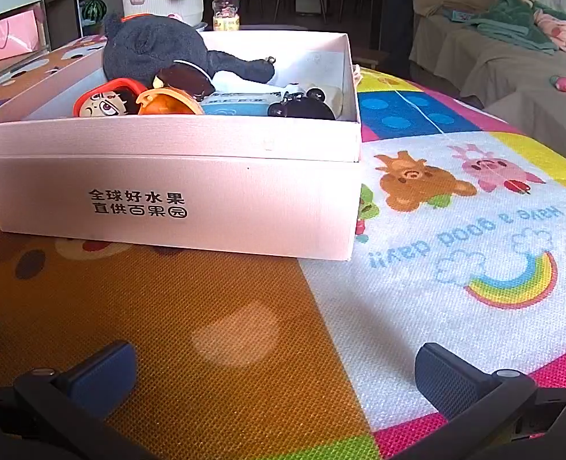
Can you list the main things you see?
Pink box, dark plush toy, small trinkets, cartoon cloth

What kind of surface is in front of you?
It's a surface covered with a colourful cloth printed with cartoon animals and a rainbow.

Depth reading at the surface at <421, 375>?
Roughly 0.130 m

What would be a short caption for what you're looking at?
Pink box of toys on a cartoon cloth

